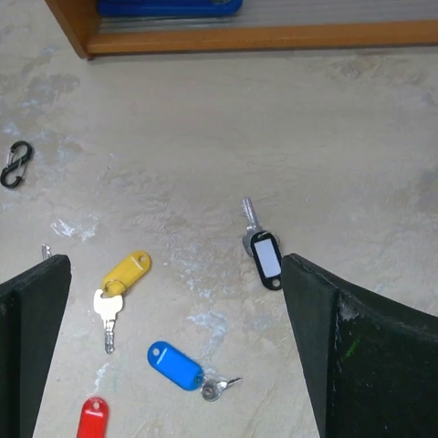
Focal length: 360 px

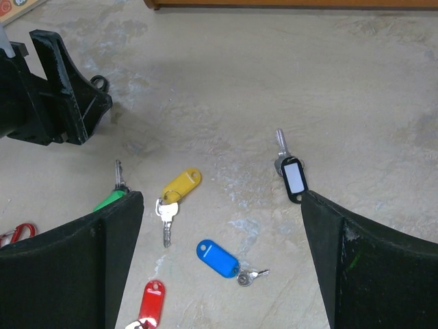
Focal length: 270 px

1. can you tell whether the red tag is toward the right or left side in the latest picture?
left
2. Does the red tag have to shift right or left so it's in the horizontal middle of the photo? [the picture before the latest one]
right
